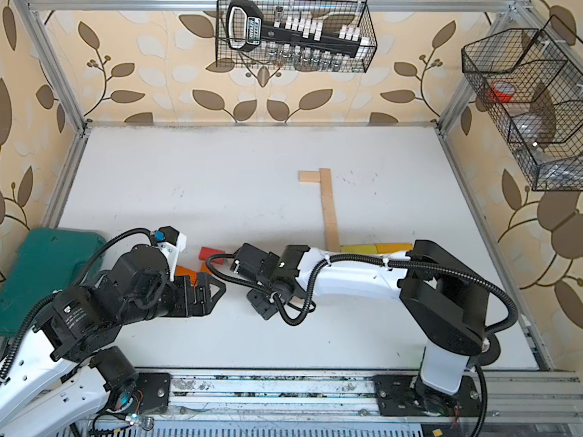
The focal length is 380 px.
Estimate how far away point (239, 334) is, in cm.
84.4
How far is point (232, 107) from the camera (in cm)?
121.9
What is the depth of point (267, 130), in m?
1.221
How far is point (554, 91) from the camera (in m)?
0.793
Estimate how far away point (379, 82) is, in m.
1.136
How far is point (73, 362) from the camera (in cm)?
47.6
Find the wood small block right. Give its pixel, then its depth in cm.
(305, 177), 109.2 cm
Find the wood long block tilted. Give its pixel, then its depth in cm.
(326, 190), 106.3 cm
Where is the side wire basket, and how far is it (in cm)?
(572, 124), 74.2 cm
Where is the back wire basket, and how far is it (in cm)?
(354, 12), 93.8 cm
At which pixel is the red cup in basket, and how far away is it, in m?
(502, 91), 0.819 m
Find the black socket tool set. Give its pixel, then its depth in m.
(246, 28), 0.873 m
